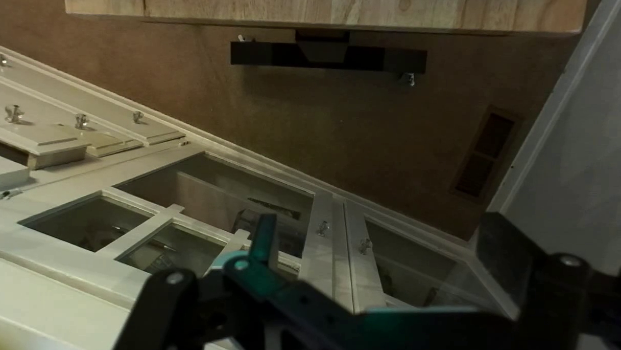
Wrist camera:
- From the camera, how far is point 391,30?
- Point 391,30 sits about 462 mm away.
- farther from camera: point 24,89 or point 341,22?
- Farther: point 24,89
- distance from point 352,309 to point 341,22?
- The distance is about 443 mm.
